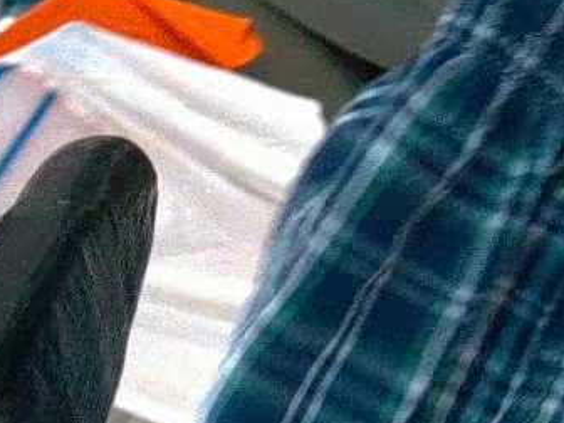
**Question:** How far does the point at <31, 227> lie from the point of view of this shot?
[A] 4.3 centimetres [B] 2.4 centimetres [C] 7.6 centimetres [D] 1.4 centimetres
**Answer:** [C]

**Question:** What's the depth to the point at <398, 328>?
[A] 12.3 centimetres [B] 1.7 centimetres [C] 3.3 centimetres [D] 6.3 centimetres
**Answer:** [A]

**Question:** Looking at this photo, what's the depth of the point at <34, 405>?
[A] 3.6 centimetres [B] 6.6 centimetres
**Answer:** [B]

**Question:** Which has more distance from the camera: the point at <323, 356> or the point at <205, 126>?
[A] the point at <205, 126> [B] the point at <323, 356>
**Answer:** [A]

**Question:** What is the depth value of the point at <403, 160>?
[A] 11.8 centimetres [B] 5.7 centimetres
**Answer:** [A]

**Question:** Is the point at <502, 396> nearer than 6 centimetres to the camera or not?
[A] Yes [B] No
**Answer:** [B]

